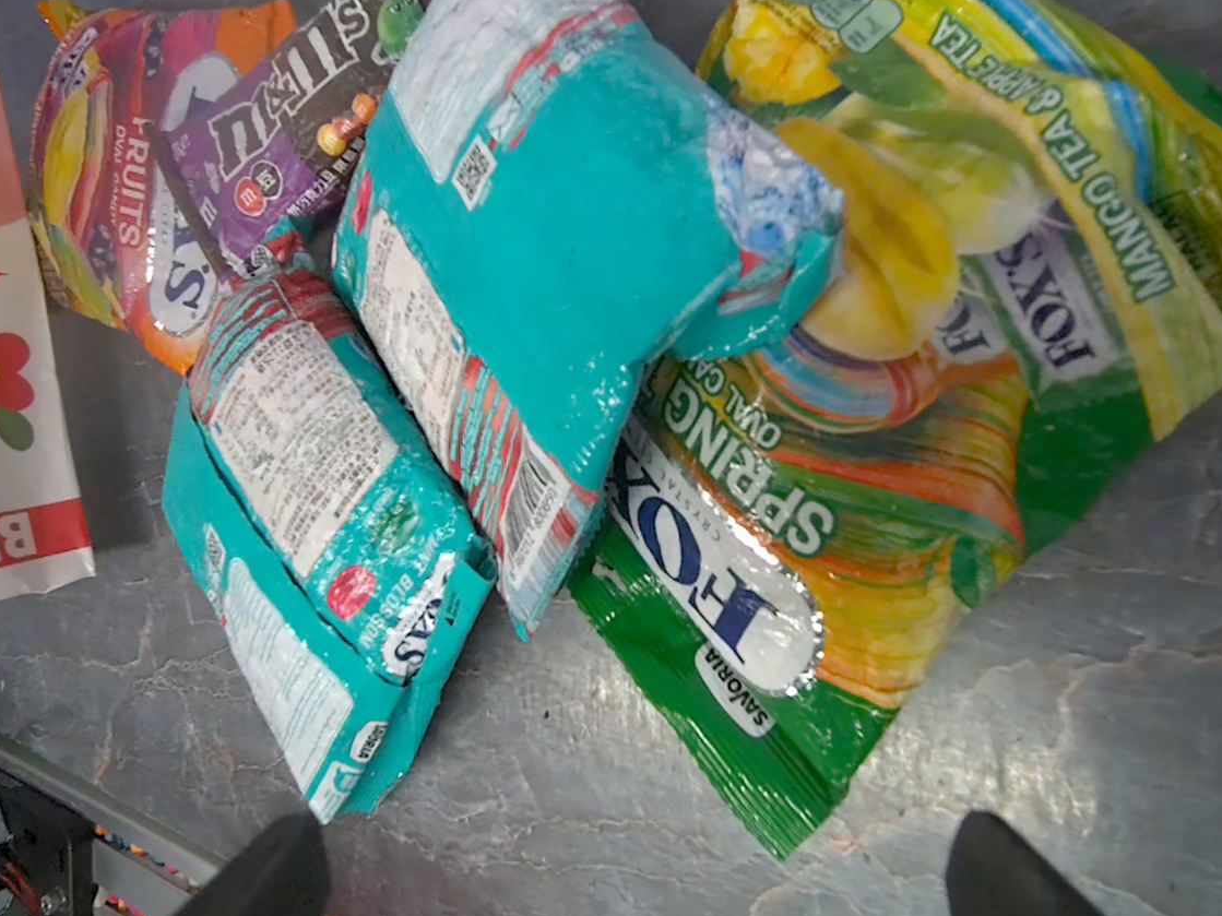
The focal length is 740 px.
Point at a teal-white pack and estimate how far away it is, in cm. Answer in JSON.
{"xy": [313, 511], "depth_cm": 20.2}
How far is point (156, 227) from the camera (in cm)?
27.6
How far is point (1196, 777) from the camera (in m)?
0.14
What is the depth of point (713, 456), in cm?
15.4
